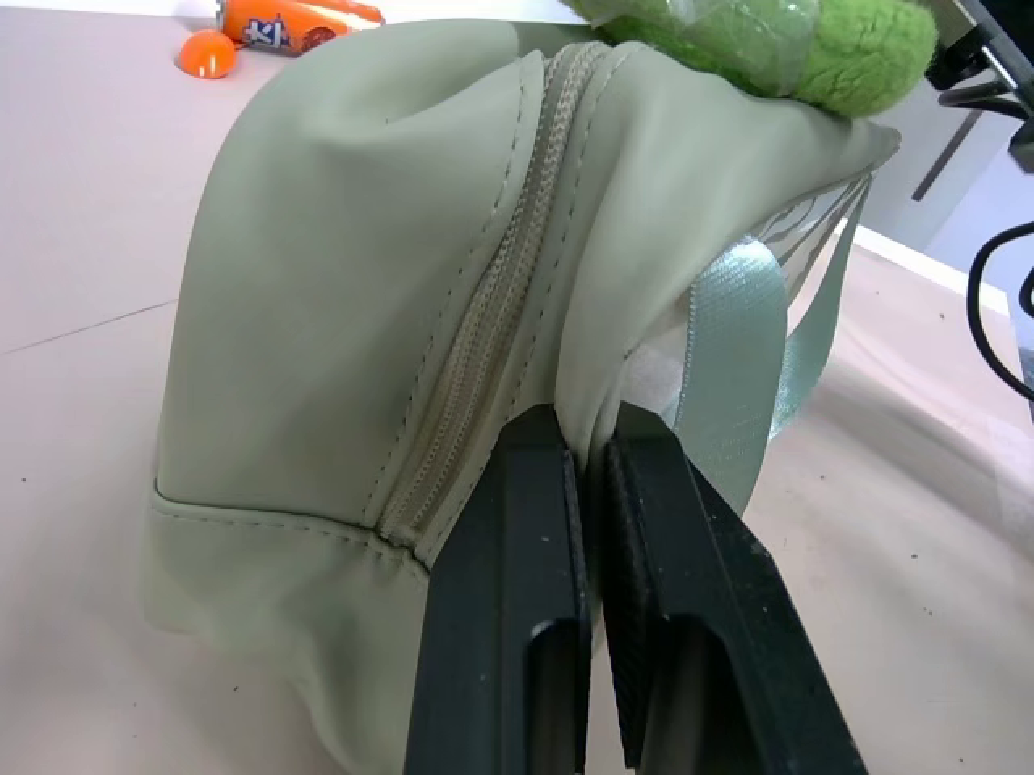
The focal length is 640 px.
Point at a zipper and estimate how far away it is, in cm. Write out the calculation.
Pixel: (458, 404)
Edge pixels: (405, 543), (588, 44)
Apparent size = sqrt((588 - 405)**2 + (543 - 44)**2) = 531 px
Physical size ~ 8.7 cm
Depth = focal length * physical size / apparent size = 640 * 8.7 / 531 = 10.5 cm
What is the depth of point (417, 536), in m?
0.11
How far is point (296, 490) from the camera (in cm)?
11.1
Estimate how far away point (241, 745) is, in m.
0.15
